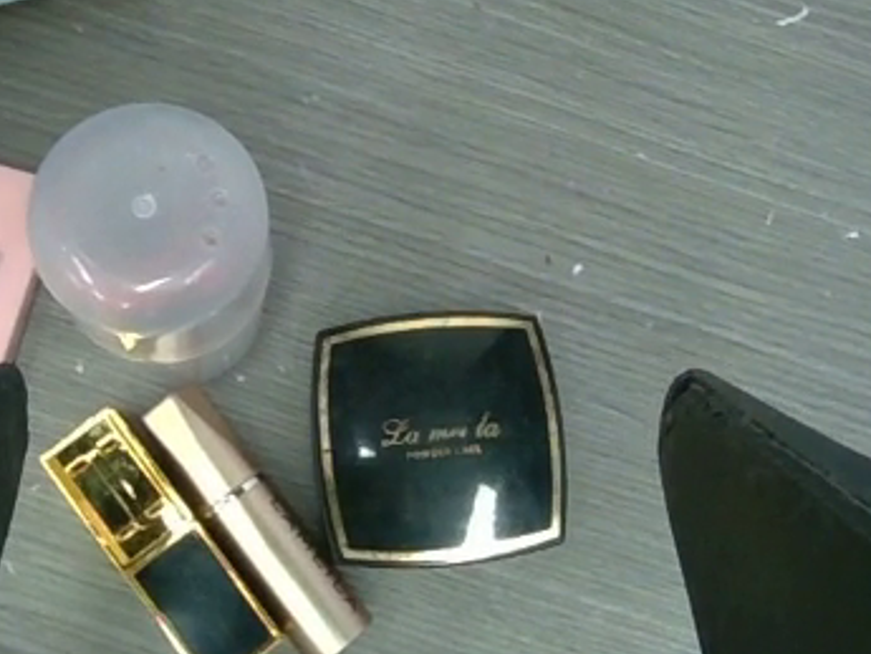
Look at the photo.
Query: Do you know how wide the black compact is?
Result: roughly 6.5 centimetres
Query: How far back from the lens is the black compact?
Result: roughly 28.9 centimetres
